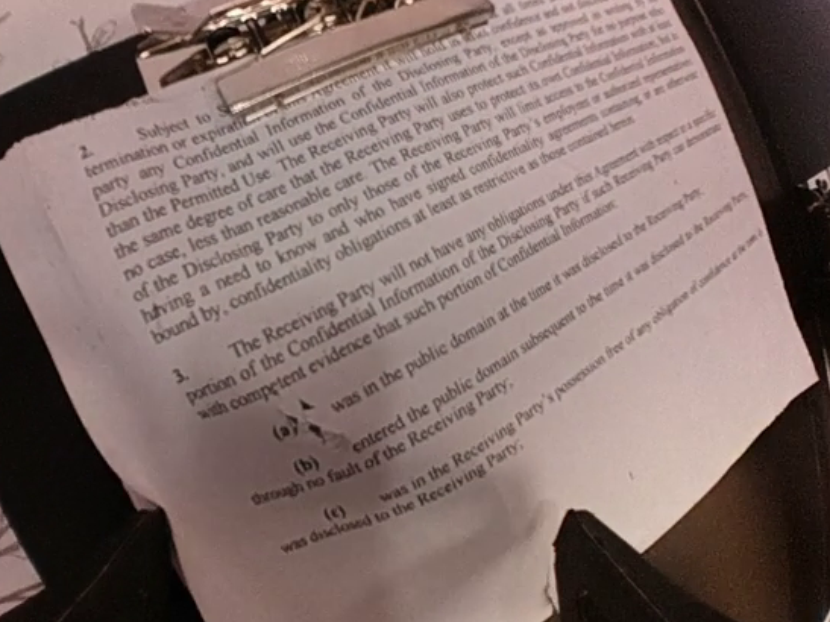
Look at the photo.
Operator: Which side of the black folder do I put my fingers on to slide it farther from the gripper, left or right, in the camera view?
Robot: right
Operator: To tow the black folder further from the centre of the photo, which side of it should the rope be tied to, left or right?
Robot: left
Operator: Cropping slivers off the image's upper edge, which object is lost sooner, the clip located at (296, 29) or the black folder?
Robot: the clip
